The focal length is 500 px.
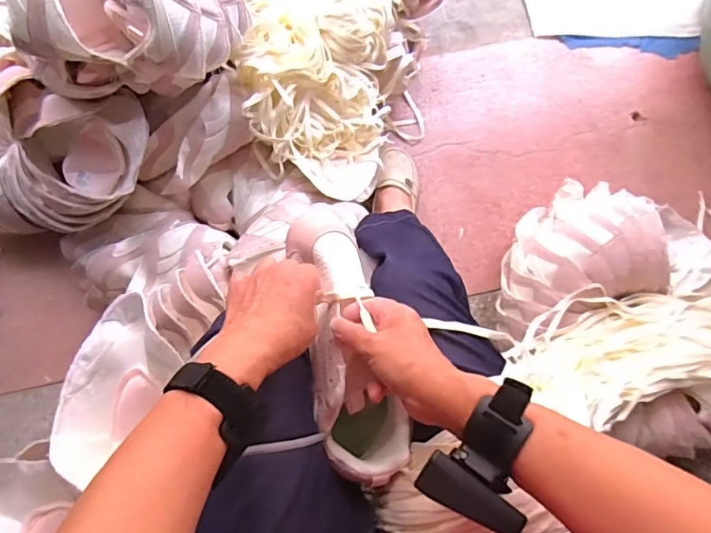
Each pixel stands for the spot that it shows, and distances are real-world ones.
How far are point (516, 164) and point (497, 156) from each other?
4.0cm

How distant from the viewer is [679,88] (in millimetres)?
1065

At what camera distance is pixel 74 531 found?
239mm

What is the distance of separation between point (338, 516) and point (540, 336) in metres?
0.446

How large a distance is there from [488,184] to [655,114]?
1.234 ft

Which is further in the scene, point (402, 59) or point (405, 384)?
point (402, 59)

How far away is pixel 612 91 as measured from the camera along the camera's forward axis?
1.066 meters

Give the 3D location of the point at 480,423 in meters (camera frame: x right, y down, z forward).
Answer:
(0.081, 0.103, 0.338)

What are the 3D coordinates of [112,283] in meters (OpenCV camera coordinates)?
(-0.365, 0.025, 0.723)

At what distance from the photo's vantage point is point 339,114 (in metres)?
0.801

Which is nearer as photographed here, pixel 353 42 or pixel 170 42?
pixel 170 42

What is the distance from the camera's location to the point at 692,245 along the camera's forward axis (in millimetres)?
944

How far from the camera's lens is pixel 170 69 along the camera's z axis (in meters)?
0.542

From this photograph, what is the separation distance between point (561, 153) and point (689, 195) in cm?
25.4

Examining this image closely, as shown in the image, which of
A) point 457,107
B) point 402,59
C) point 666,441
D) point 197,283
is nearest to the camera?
point 197,283

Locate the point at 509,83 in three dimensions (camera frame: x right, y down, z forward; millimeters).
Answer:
(309, -372, 1042)

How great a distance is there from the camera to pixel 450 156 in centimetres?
99.0

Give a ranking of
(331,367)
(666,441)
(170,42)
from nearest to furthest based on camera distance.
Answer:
1. (331,367)
2. (170,42)
3. (666,441)

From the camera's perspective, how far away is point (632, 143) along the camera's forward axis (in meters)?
1.033

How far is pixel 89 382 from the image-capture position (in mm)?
507

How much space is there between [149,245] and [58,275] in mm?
249

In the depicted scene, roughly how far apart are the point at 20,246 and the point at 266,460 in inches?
28.13

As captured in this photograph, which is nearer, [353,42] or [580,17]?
[353,42]
